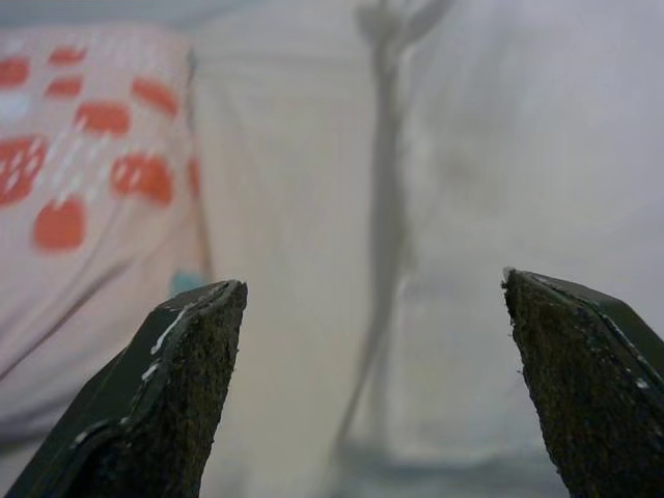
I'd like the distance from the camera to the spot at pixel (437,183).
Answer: ~27.0 centimetres
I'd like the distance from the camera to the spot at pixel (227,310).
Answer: ~9.6 centimetres
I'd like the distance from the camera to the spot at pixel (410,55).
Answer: ~37.9 centimetres
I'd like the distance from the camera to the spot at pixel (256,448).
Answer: ~34.0 centimetres
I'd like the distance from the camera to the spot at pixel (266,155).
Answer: ~53.3 centimetres
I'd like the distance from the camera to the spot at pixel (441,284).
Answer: ~23.8 centimetres
